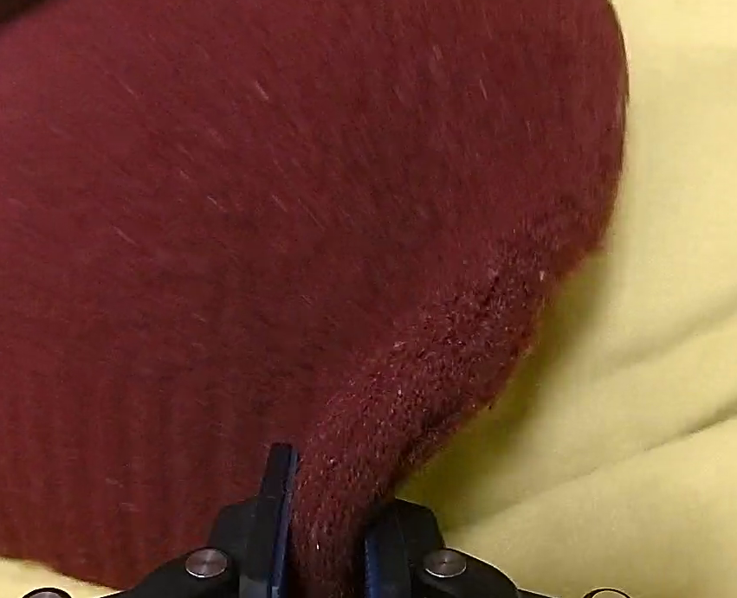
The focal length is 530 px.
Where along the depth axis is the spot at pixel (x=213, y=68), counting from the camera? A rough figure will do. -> 15 cm
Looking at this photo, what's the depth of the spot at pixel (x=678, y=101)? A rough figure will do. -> 13 cm
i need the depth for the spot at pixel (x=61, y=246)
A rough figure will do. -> 15 cm
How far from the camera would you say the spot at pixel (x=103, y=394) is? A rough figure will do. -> 14 cm
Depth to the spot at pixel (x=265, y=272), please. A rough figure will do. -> 13 cm
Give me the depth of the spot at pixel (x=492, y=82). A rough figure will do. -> 13 cm
